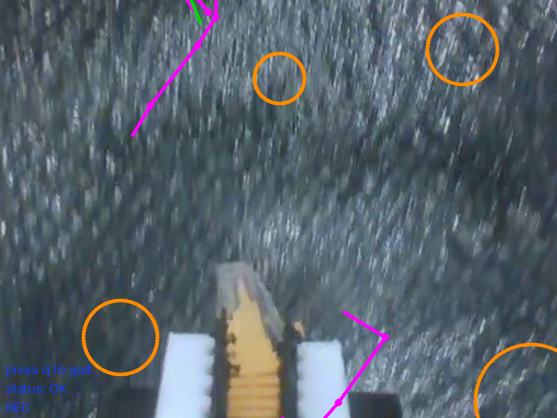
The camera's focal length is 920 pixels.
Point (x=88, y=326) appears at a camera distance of 39.5 centimetres.
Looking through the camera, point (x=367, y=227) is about 40.2 centimetres away.
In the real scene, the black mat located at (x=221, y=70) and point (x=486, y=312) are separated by 15.5 centimetres, point to point.
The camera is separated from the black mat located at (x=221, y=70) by 40.3 centimetres.
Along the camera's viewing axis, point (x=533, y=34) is 40.8 centimetres out.
